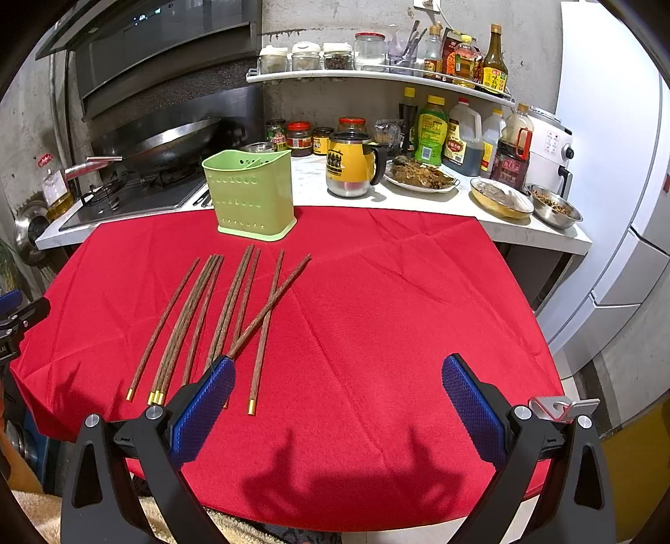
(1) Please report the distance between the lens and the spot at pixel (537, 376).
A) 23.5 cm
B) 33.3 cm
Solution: A
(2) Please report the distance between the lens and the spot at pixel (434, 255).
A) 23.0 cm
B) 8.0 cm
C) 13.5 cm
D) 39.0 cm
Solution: D
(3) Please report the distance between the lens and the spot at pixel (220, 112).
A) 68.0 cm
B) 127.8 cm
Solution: A
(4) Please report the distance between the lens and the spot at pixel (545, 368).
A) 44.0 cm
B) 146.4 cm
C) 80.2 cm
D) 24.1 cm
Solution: D
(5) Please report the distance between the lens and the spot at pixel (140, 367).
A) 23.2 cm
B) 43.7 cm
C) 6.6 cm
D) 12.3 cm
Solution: A
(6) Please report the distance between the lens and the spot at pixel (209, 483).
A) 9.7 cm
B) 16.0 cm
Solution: B
